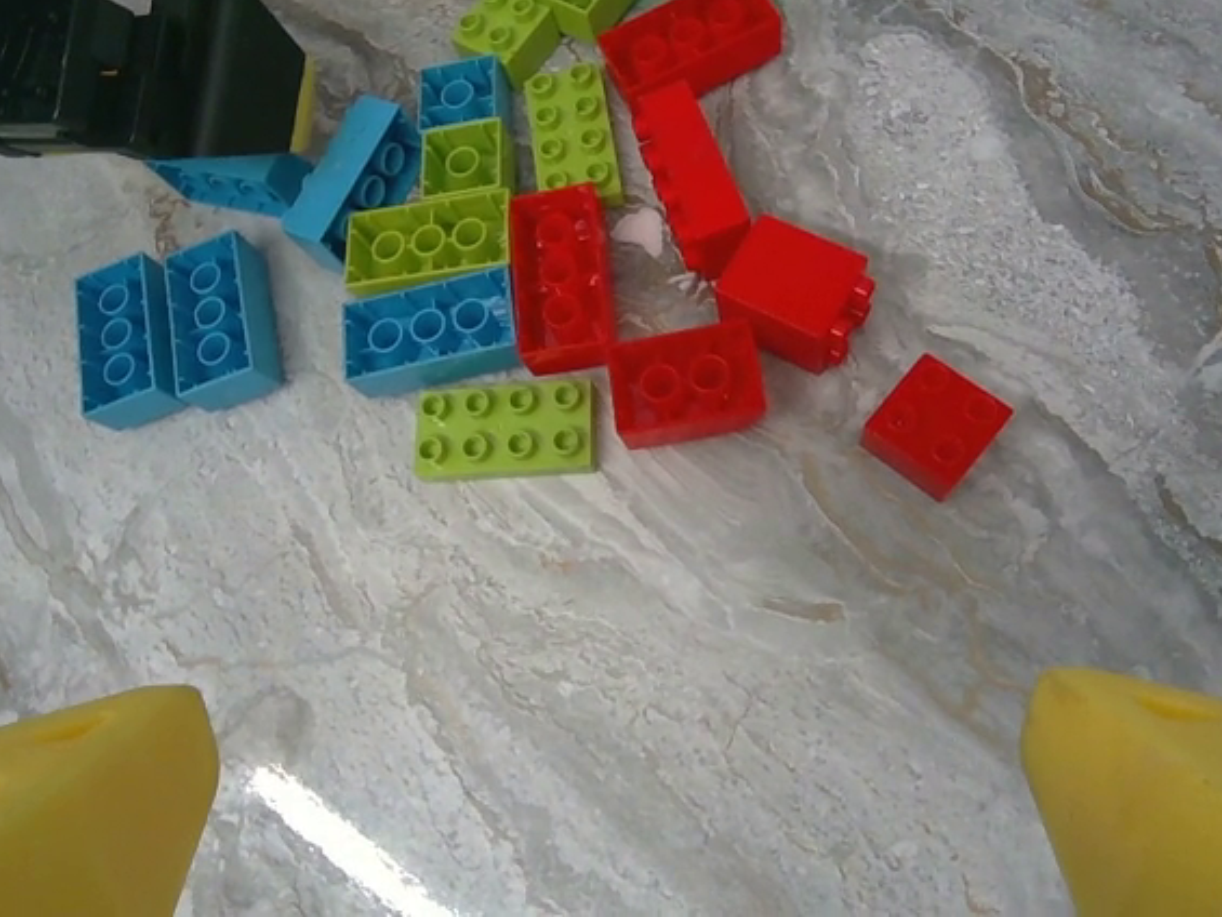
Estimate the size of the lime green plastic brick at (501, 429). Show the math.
True span ≈ 6.4 cm
Opposite edges: (416, 435), (593, 424)
Apparent span = √((593 − 416)² + (435 − 424)²) = 177 px
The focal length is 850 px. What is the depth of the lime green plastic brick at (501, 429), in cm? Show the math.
Distance = focal length × true span / apparent span = 850 × 6.4 / 177 = 30.7 cm
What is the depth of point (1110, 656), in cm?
23.9
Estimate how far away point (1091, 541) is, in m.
0.25
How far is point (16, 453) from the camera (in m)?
0.34
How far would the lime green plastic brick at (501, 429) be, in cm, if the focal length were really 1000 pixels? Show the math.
Distance = focal length × true span / apparent span = 1000 × 6.4 / 177 = 36.2 cm
